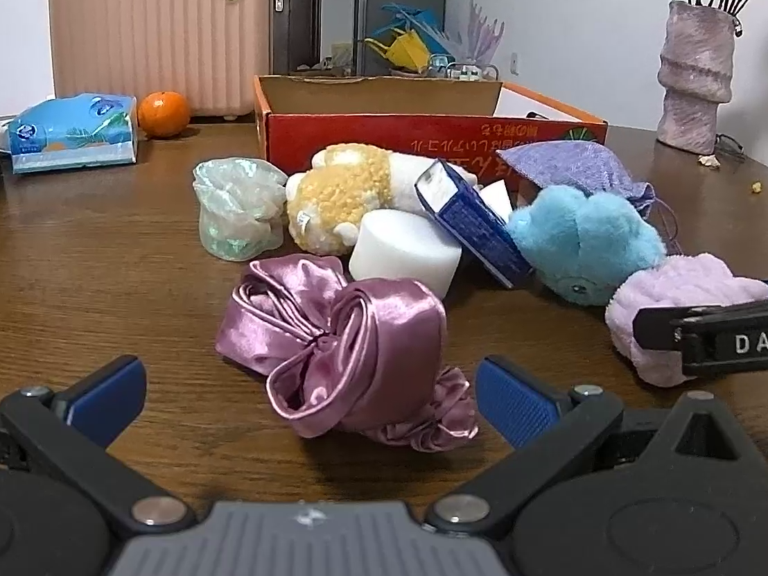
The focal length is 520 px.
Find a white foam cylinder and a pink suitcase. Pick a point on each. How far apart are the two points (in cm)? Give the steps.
White foam cylinder: pixel (398, 246), depth ≈ 26.8 cm
Pink suitcase: pixel (168, 14), depth ≈ 60.2 cm
Difference in the image plane ≈ 36.6 cm
Depth difference = 60.2 - 26.8 = 33.4 cm
Total distance = √(difference in the image plane² + depth difference²) = √(36.6² + 33.4²) = 49.5 cm
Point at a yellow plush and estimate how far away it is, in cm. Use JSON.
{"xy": [352, 180], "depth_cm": 32.0}
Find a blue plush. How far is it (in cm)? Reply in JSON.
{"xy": [583, 246], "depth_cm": 24.7}
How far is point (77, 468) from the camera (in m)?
0.07
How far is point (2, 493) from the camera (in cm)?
5.5
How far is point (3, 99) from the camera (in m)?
2.69
